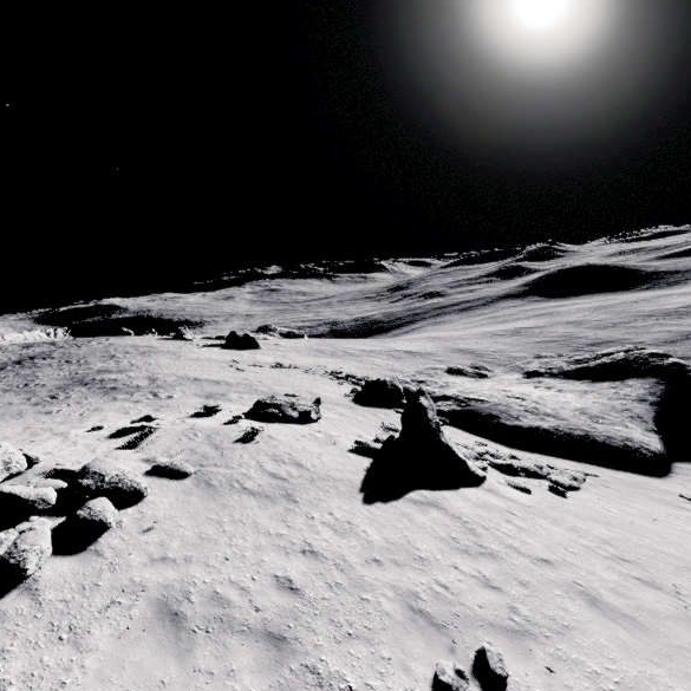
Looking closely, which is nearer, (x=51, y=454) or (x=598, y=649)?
(x=598, y=649)

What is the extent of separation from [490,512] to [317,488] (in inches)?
207

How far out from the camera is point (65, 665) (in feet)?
15.9

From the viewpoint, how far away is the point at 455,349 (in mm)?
63567

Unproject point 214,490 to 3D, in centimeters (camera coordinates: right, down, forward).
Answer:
(-343, 383, 967)

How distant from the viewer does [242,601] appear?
6.42m

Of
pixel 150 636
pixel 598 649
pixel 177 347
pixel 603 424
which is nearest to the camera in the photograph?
pixel 150 636

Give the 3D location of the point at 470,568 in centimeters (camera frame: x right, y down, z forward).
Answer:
(279, 502, 836)

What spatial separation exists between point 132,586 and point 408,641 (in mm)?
4834

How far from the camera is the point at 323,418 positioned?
62.2 ft

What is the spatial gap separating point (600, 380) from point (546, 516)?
27.7 metres

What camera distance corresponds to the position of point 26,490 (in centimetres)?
750

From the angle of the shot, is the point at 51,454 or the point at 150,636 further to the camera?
the point at 51,454

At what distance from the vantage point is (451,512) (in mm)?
10645

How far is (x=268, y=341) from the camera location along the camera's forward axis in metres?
71.7

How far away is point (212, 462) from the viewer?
11.3 meters

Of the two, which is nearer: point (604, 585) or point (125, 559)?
point (125, 559)

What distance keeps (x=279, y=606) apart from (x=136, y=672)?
7.46 feet

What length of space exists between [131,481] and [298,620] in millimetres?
5297

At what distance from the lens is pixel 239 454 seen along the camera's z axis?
12.0 m

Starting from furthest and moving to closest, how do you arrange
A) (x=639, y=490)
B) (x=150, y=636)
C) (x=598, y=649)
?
(x=639, y=490) > (x=598, y=649) > (x=150, y=636)

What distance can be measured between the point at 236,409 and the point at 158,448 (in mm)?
7143

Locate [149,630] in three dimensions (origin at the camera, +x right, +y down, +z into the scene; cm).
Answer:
(-303, 442, 563)
